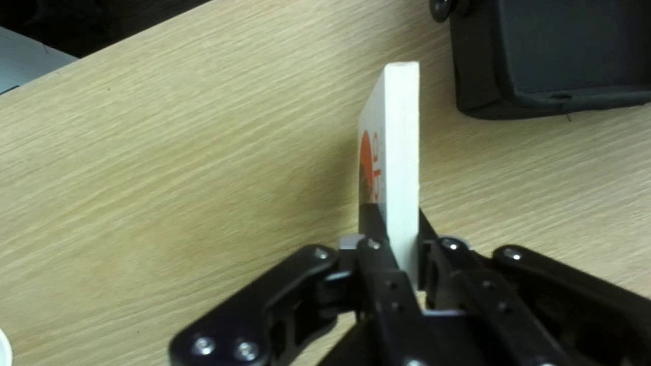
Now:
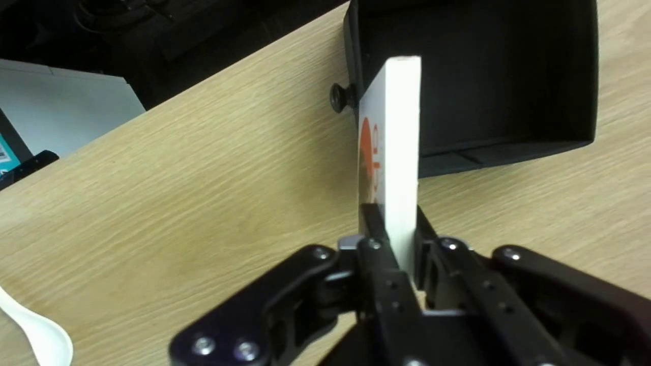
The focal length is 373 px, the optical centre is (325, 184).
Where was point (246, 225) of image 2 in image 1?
[286, 192]
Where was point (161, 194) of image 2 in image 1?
[170, 140]
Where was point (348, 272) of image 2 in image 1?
on the gripper
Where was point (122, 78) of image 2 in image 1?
hidden
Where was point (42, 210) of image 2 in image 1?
out of view
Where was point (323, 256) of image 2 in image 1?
on the gripper
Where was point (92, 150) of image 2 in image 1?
[80, 71]
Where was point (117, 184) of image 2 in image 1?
[109, 121]
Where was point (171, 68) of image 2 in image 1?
hidden
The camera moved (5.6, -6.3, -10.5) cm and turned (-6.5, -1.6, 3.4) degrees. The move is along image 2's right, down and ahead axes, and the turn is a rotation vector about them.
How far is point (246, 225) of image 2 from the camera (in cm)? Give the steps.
Same point in image 1: (286, 192)
Lens distortion: small
With the camera's turn undone = (286, 192) rotated by (6.5, 1.6, -3.4) degrees = (296, 152)
Disparity in y = 152 - 225 = -73 px
Pixels from centre = 152 - 184 = -32 px
Depth = (focal length * move down - pixels from centre * move ahead) / disparity = (373 * (-6.3) - (-32) * (-10.5)) / (-73) = (-2349.9 - 336) / (-73) = -2685.9 / (-73) = 36.8 cm
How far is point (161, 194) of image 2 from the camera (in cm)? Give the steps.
Same point in image 1: (170, 140)
Lens distortion: small
With the camera's turn undone = (170, 140) rotated by (6.5, 1.6, -3.4) degrees = (176, 106)
Disparity in y = 106 - 194 = -88 px
Pixels from centre = 106 - 184 = -78 px
Depth = (focal length * move down - pixels from centre * move ahead) / disparity = (373 * (-6.3) - (-78) * (-10.5)) / (-88) = (-2349.9 - 819) / (-88) = -3168.9 / (-88) = 36.0 cm
